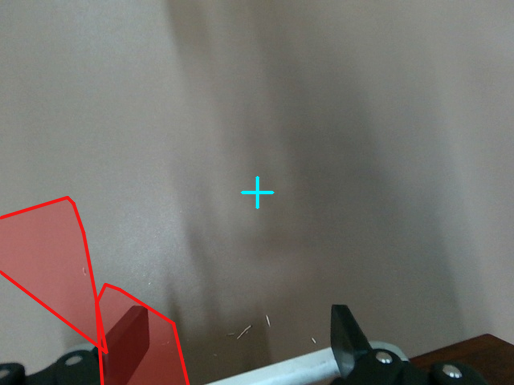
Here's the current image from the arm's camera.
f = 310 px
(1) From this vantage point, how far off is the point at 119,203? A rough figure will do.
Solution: 11in from the camera.
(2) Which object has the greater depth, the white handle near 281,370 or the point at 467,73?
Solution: My answer is the point at 467,73.
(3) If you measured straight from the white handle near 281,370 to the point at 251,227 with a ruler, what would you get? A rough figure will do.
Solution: My estimate is 6in.
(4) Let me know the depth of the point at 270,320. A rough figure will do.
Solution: 11in from the camera.
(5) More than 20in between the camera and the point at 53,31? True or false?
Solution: False.
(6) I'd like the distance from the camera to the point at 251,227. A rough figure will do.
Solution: That's 11in.
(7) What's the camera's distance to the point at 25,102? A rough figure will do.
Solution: I'd estimate 11in.
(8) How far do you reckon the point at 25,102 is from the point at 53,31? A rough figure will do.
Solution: Close to 3in.
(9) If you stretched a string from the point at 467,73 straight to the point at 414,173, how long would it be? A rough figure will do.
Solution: About 5in, straight-line.
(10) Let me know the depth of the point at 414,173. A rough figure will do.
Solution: Approximately 12in.
